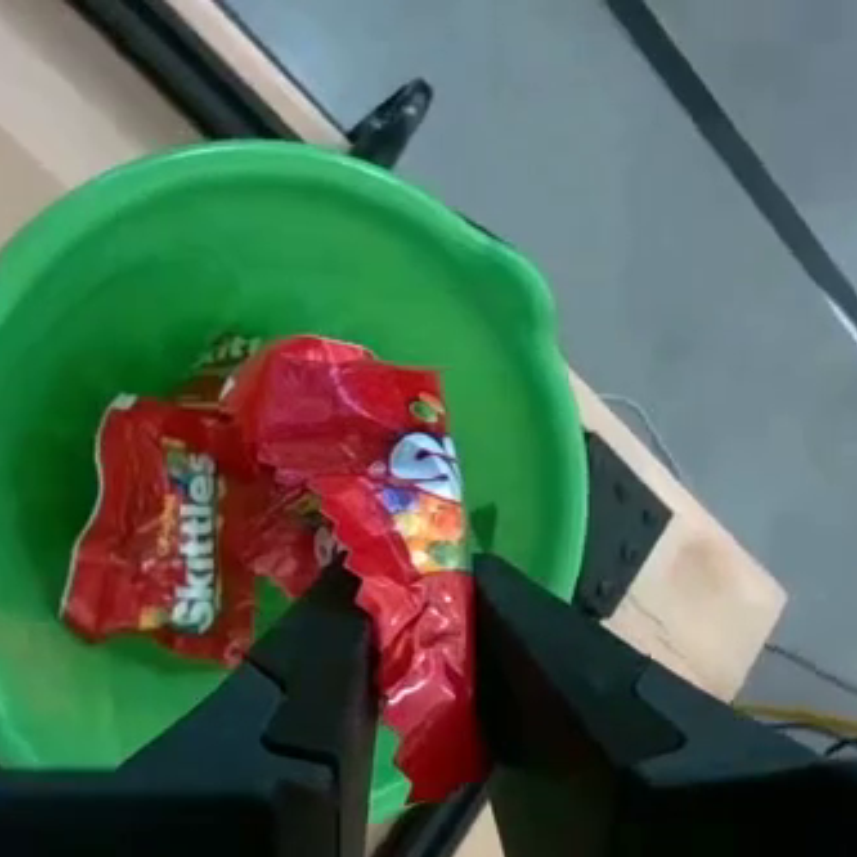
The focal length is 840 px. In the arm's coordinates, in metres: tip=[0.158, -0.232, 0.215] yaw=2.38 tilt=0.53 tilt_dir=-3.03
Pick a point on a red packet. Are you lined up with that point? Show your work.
Red packet: at (160, 582)
Spot straight below the gripper: (208, 536)
Error right in the image ≈ -0.015 m
Error up in the image ≈ -0.014 m
Image right, in the arm's axes = (cos(yaw), sin(yaw)) = (cos(2.38), sin(2.38)) = (-0.724, 0.690)
Image up, in the arm's axes = (-sin(yaw), cos(yaw)) = (-0.690, -0.724)
Move = error right × image right + error up × image up = -0.015 × (-0.724, 0.690) + (-0.014) × (-0.690, -0.724) = (0.021, 0.000) m
Target = tip + move = (0.158, -0.232) + (0.021, 0.000) = (0.179, -0.232) m
Length of the move = √(0.021² + 0.000²) = 0.021 m
Lined up (within 0.02 m)? 0.021 ≥ 0.02, so no
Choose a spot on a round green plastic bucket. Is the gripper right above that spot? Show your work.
Round green plastic bucket: at (263, 240)
Spot straight below the gripper: (208, 536)
Error right in the image ≈ 0.008 m
Error up in the image ≈ 0.083 m
Image right, in the arm's axes = (cos(yaw), sin(yaw)) = (cos(2.38), sin(2.38)) = (-0.724, 0.690)
Image up, in the arm's axes = (-sin(yaw), cos(yaw)) = (-0.690, -0.724)
Move = error right × image right + error up × image up = 0.008 × (-0.724, 0.690) + 0.083 × (-0.690, -0.724) = (-0.063, -0.055) m
Target = tip + move = (0.158, -0.232) + (-0.063, -0.055) = (0.095, -0.287) m
Length of the move = √((-0.063)² + (-0.055)²) = 0.084 m
Lined up (within 0.02 m)? 0.084 ≥ 0.02, so no
